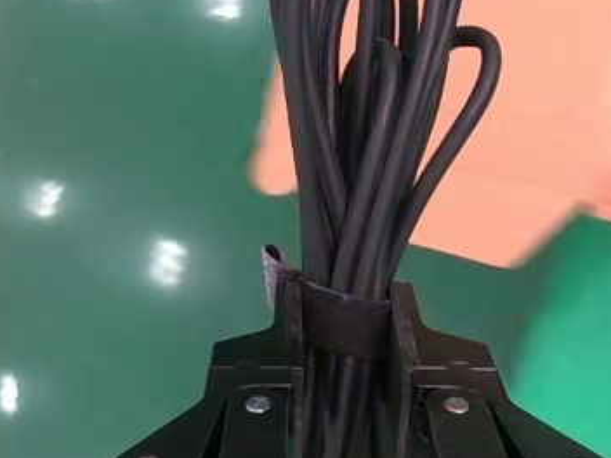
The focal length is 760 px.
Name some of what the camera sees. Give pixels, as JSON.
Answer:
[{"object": "strapped data cable", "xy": [370, 94]}]

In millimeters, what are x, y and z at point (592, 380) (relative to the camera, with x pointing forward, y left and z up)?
(405, -157, -83)

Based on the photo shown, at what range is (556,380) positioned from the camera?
1.374 feet

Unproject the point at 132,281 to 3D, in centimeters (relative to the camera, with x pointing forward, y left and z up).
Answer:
(68.1, 15.6, -4.9)

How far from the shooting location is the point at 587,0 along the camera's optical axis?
1.284 feet

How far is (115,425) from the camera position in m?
0.704

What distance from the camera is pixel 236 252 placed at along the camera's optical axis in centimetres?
59.1

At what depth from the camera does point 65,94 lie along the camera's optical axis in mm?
765

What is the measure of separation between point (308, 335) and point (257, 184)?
42.4 cm

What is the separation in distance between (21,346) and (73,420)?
5.11 inches

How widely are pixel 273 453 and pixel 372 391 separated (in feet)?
0.171

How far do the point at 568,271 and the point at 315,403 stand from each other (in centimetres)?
30.0

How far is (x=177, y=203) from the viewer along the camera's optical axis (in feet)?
2.092

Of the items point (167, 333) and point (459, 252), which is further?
point (167, 333)

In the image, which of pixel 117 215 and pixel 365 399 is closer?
pixel 365 399

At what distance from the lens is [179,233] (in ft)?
2.085

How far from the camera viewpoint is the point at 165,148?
0.651 metres
